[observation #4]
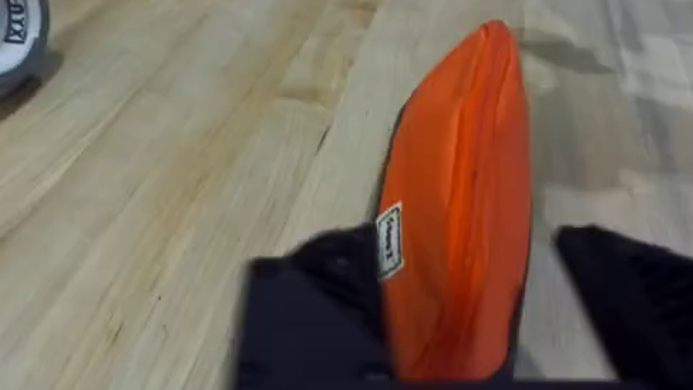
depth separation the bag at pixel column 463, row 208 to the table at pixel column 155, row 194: 10.7 centimeters
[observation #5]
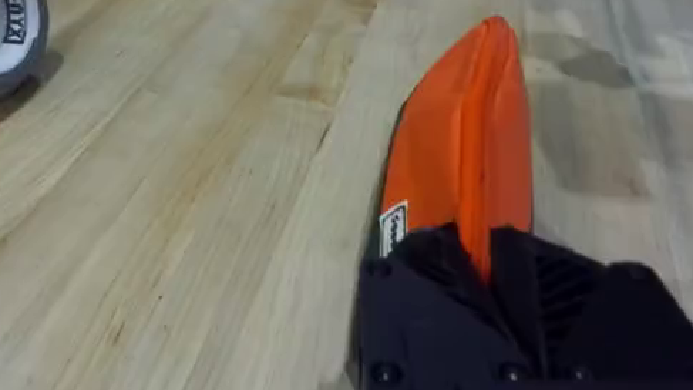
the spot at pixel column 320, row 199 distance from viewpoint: 31.4 centimeters
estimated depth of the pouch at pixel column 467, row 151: 20.9 centimeters
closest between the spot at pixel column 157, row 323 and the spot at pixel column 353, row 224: the spot at pixel column 157, row 323
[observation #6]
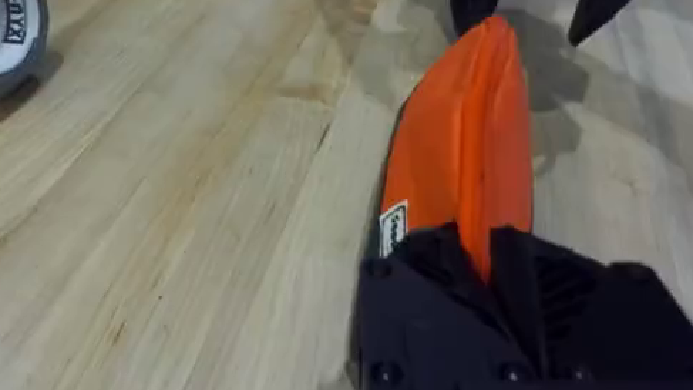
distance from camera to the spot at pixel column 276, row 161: 33.2 centimeters
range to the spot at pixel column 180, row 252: 28.0 centimeters
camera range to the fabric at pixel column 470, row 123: 22.4 centimeters
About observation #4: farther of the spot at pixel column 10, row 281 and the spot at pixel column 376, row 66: the spot at pixel column 376, row 66
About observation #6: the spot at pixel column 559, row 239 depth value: 30.9 centimeters
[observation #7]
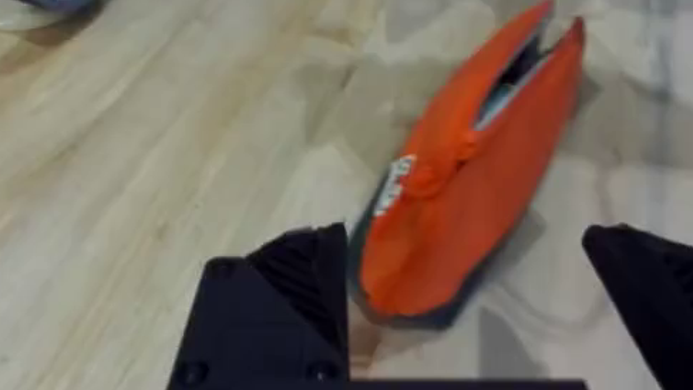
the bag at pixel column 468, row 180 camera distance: 25.4 centimeters
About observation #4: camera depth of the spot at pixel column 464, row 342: 20.7 centimeters
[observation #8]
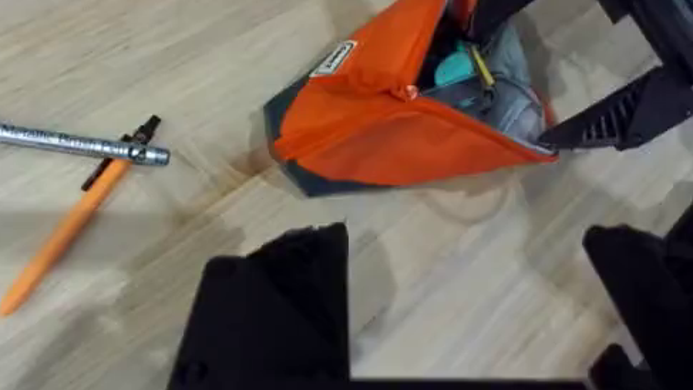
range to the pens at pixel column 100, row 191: 31.9 centimeters
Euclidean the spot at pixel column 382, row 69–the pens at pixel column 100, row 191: 18.8 centimeters
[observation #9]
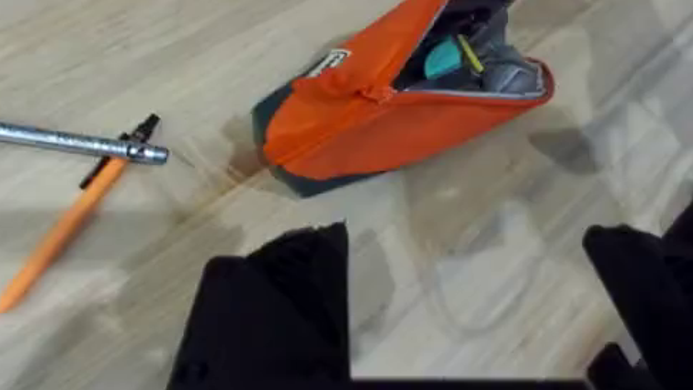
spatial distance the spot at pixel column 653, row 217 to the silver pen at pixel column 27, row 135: 56.6 centimeters
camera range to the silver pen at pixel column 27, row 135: 30.3 centimeters
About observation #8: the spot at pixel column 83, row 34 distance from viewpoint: 33.4 centimeters
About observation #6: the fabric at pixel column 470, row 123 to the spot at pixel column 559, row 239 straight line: 12.7 centimeters
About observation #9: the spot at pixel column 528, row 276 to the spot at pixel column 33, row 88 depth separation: 14.5 centimeters
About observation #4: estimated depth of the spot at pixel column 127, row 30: 41.6 centimeters
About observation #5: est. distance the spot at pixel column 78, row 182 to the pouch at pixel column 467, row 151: 22.7 centimeters
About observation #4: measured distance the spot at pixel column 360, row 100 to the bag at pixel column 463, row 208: 20.5 centimeters
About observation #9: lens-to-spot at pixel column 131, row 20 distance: 34.6 centimeters
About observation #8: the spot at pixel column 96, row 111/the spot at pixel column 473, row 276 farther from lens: the spot at pixel column 473, row 276
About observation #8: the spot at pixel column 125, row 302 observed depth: 32.4 centimeters
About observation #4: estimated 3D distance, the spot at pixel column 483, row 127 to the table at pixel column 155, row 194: 19.1 centimeters
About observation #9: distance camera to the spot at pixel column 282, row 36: 39.0 centimeters
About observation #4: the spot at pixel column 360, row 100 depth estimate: 38.6 centimeters
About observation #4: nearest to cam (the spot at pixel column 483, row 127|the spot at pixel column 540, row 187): the spot at pixel column 483, row 127
